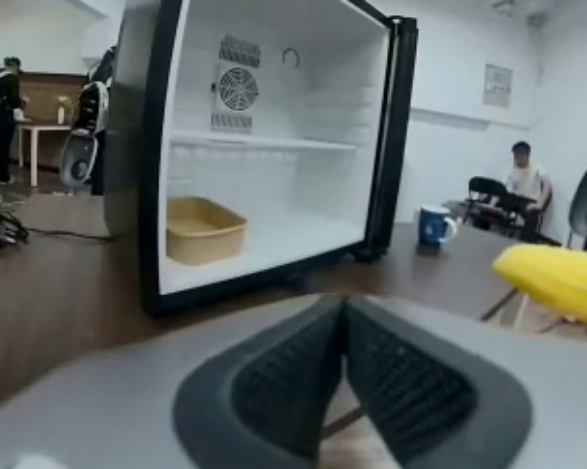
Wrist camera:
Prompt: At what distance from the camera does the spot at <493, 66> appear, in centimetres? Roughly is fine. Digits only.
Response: 309

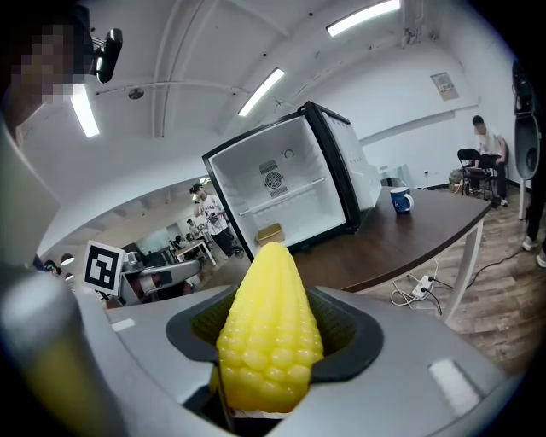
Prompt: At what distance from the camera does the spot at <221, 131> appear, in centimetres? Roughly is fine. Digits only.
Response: 299

